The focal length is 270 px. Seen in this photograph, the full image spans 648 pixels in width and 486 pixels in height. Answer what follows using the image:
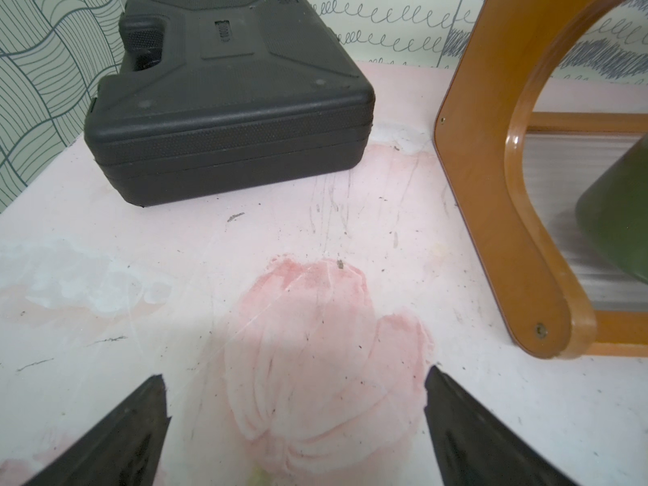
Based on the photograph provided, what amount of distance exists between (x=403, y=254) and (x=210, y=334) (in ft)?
0.422

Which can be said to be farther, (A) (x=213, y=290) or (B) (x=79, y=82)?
(B) (x=79, y=82)

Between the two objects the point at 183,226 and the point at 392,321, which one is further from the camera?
the point at 183,226

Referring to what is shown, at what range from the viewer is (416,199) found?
21.5 cm

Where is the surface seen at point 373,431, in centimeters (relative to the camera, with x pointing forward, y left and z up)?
(13.3, -2.2, -8.3)

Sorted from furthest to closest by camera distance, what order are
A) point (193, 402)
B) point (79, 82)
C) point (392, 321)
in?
point (79, 82), point (392, 321), point (193, 402)

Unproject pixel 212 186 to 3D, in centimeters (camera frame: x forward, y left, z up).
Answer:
(19.3, 8.3, 3.9)

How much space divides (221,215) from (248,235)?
0.028 m

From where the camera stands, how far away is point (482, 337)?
6.33 inches

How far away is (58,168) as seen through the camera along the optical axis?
0.673ft

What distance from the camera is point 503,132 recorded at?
0.166 metres

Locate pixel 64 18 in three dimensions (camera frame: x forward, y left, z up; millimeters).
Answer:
(247, 264, 214)

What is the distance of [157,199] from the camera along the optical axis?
183mm

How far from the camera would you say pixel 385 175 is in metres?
0.229

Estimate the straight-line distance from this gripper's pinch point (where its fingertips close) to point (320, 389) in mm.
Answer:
50

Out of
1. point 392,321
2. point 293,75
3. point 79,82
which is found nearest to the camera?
point 392,321

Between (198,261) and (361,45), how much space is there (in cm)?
33.7

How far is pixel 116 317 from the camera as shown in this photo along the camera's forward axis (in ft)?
0.488

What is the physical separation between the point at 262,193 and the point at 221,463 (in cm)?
15.6

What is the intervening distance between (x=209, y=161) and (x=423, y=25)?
0.318 metres

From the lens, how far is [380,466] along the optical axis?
0.415 feet

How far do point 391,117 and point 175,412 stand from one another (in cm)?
27.9

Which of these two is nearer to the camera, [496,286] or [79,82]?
[496,286]

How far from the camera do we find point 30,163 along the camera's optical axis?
0.231 m

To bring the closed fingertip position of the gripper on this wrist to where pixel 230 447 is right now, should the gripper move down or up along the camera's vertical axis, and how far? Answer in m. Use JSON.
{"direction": "down", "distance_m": 0.040}

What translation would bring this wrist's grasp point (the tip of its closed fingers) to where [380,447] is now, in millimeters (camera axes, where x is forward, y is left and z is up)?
(34, -35, -40)

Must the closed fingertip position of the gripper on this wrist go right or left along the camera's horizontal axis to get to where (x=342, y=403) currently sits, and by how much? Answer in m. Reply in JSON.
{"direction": "right", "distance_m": 0.018}
